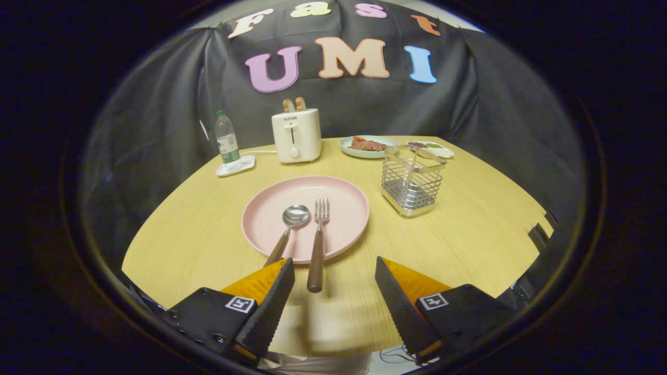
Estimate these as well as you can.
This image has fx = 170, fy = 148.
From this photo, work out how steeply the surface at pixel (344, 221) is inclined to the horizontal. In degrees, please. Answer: 7
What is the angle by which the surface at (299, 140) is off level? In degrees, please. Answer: 88
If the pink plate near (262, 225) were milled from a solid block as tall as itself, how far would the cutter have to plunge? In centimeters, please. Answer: 2.7
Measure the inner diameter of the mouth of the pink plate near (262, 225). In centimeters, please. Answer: 20.5
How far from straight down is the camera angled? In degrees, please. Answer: 55
